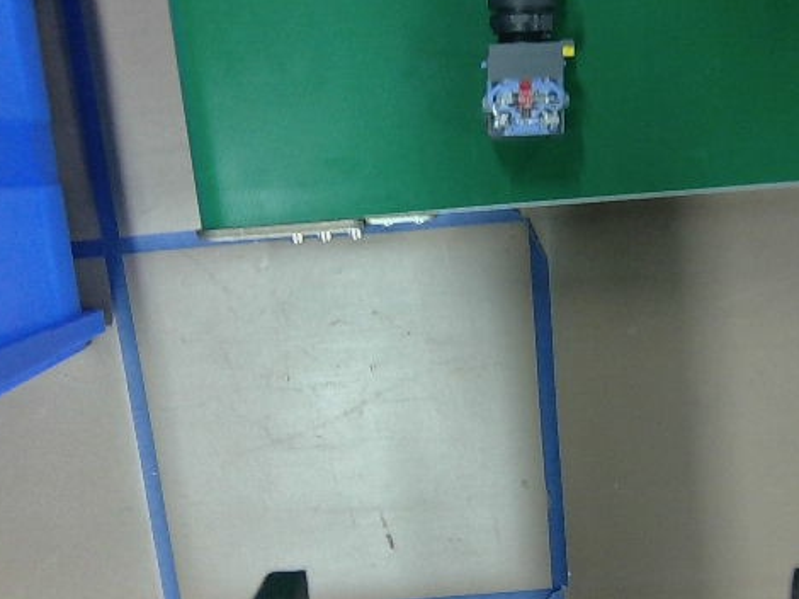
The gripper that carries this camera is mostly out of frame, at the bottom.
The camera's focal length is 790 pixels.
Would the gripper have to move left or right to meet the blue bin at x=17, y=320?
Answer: Left
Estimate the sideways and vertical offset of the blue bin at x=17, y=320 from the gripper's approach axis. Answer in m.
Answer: 0.250 m to the left; 0.022 m up
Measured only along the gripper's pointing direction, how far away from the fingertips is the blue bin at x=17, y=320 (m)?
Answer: 0.230 m
